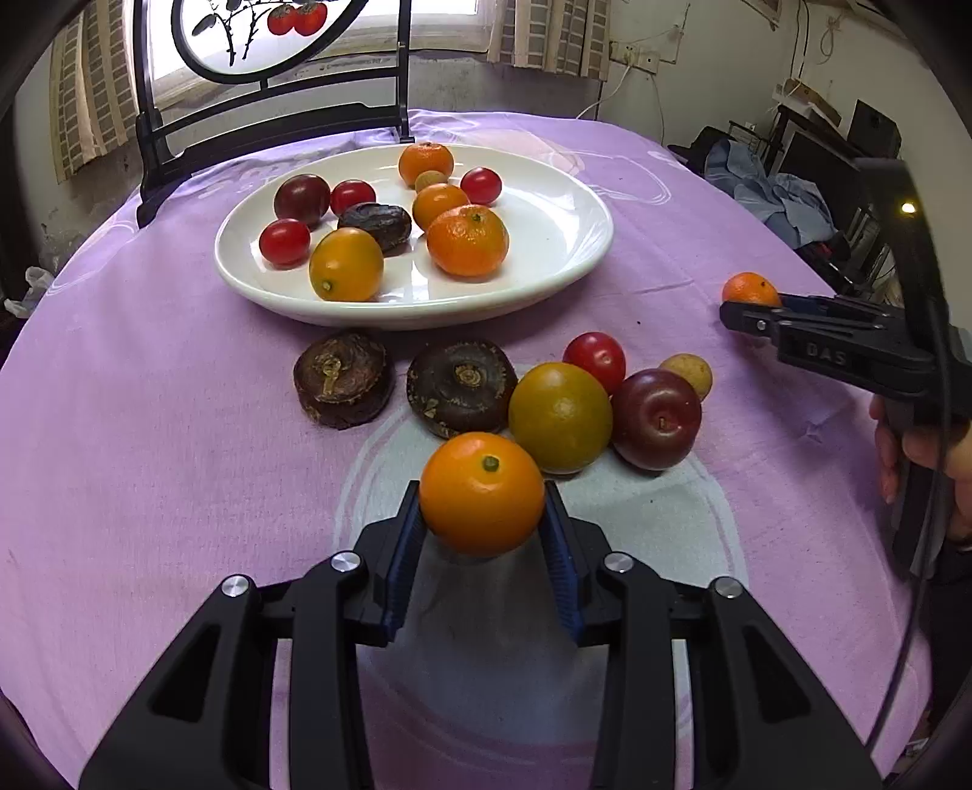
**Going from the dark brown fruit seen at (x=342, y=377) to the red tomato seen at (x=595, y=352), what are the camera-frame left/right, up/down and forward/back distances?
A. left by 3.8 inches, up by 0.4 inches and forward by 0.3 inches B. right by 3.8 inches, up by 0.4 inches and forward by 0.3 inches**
B.

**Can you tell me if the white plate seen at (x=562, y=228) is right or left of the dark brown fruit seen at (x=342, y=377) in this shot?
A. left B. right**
B.

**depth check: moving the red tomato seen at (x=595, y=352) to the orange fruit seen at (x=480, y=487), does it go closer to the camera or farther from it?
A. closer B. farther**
A.

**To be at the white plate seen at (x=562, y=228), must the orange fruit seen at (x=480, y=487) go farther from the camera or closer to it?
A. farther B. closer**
A.

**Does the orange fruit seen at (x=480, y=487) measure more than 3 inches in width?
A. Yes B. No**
B.

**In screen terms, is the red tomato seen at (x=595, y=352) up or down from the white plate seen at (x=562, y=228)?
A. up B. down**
B.

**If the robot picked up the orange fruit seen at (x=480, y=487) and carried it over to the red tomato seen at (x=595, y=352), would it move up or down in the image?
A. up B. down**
A.

